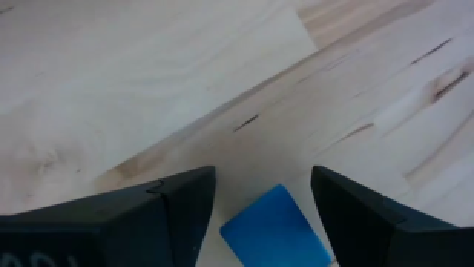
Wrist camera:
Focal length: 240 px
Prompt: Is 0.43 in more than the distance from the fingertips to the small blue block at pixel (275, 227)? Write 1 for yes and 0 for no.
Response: 0

